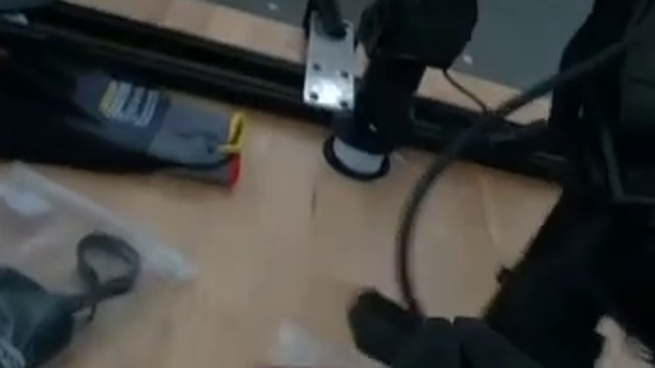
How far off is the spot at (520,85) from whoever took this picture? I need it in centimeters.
244.1 centimeters
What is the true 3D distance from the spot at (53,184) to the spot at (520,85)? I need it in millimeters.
2245 millimeters
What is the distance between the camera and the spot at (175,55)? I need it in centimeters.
62.3 centimeters
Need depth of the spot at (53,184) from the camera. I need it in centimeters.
46.6 centimeters
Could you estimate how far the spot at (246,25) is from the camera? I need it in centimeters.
72.0 centimeters
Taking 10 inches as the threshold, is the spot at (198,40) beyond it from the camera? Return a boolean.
true
